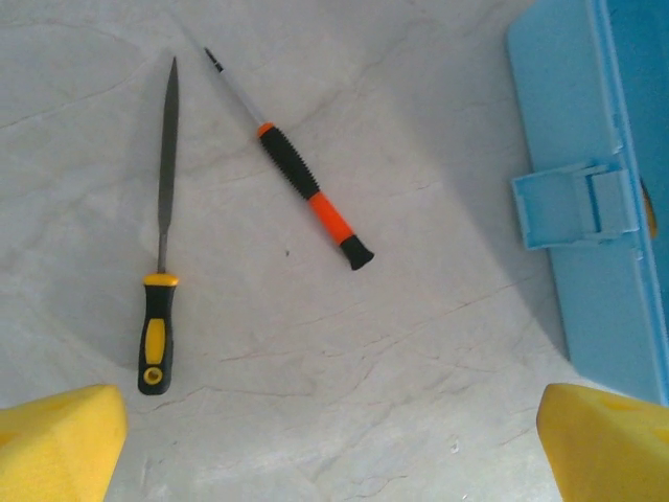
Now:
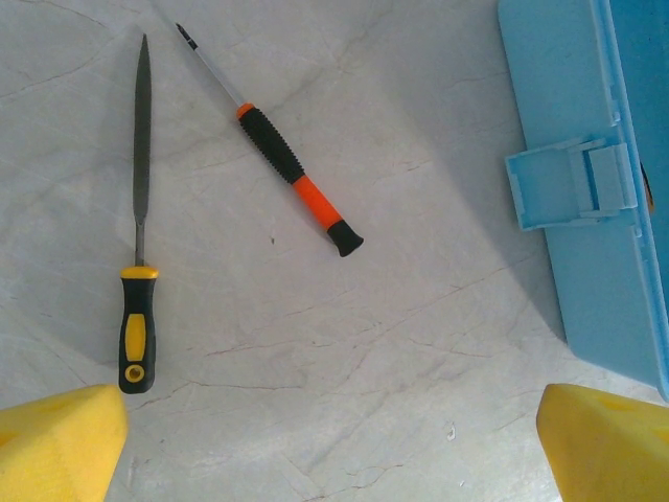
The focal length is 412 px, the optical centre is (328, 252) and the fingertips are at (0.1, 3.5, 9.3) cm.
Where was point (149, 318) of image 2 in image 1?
[169, 323]
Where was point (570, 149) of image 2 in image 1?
[574, 173]
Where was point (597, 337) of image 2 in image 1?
[599, 355]
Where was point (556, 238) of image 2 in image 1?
[560, 258]
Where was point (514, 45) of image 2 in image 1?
[522, 72]
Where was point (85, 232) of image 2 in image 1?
[111, 240]
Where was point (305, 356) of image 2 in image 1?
[315, 365]
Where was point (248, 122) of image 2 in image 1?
[268, 140]
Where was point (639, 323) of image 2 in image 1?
[639, 343]
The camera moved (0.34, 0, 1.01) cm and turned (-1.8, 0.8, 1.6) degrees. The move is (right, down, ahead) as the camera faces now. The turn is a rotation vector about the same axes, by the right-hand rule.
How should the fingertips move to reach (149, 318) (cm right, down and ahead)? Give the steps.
In image 1: (169, 323)
Lens distortion: small
With the camera's turn undone = (169, 323) rotated by (1.8, -0.8, -1.6) degrees = (165, 315)
Parallax in x = 165 − 149 = 16 px
Pixels from centre = 165 − 328 = -163 px
Depth = (focal length × move right − pixels from centre × move ahead) / parallax = (412 × 0.34 − (-163) × 1.01) / 16 = (140.08 − (-164.63)) / 16 = 304.71 / 16 = 19.0 cm
Right of the camera = (x − centre x) × depth / focal length = (149 − 328) × 19.0 / 412 = -8.3 cm
Down from the camera = (y − centre y) × depth / focal length = (318 − 252) × 19.0 / 412 = 3.0 cm
From the fingertips = (right, down, depth) − fingertips = (-8.3, 3.0, 19.0) − (0.1, 3.5, 9.3) = (-8.4, -0.5, 9.7) cm
If I closed now, would that point be between the fingertips? no
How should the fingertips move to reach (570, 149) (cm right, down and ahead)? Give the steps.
In image 1: (574, 173)
Lens distortion: small
With the camera's turn undone = (574, 173) rotated by (1.8, -0.8, -1.6) degrees = (565, 153)
Parallax in x = 565 − 570 = -5 px, too small to triangulate
Depth ≈ 21.8 cm
Right of the camera ≈ 13.0 cm
Down from the camera ≈ -5.5 cm
From the fingertips = (right, down, depth) − fingertips = (13.0, -5.5, 21.8) − (0.1, 3.5, 9.3) = (12.9, -9.0, 12.5) cm
If I closed now, would that point be between the fingertips? no
